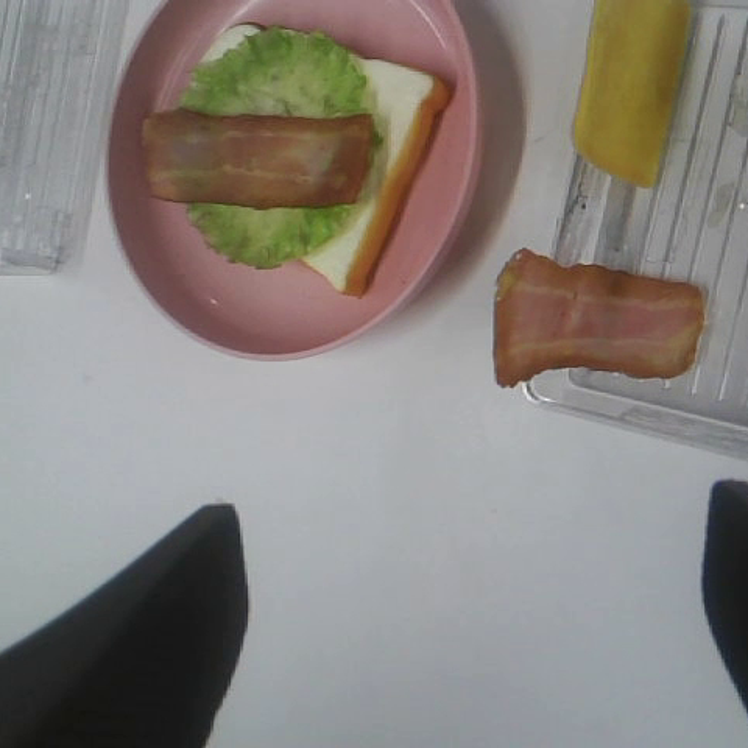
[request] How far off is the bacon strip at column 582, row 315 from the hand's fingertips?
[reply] The Euclidean distance from the gripper fingertips to the bacon strip at column 582, row 315 is 0.210 metres.
